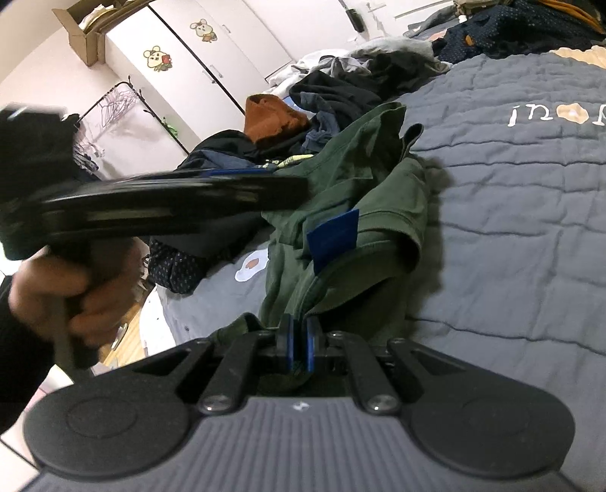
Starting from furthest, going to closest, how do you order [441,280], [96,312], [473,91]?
1. [473,91]
2. [441,280]
3. [96,312]

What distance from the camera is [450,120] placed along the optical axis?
1.236 feet

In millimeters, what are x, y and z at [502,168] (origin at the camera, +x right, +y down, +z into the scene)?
(236, -99, 253)

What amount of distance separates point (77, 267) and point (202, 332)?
311 millimetres

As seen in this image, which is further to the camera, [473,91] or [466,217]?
[473,91]

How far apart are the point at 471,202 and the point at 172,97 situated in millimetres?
2057

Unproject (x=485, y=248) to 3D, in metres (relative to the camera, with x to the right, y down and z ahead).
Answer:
(0.169, -0.004, 0.215)

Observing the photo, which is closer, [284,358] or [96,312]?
[284,358]

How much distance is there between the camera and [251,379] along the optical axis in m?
0.070

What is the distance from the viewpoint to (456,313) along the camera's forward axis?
197mm

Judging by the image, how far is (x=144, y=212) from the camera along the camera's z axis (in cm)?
10.3

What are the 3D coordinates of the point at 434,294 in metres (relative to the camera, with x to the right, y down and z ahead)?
(0.117, 0.036, 0.222)

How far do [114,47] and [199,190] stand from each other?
2.273 m

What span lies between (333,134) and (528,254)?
360 millimetres

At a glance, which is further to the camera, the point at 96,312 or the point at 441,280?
the point at 441,280

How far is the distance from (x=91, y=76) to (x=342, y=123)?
245.2cm

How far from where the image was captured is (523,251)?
18.7cm

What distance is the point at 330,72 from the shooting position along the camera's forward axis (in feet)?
1.886

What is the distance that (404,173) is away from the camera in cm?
21.9

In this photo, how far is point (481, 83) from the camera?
0.401 m

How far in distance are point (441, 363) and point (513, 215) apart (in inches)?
9.02

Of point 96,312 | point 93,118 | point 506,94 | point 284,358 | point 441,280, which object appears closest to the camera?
point 284,358

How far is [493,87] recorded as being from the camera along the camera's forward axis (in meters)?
0.367
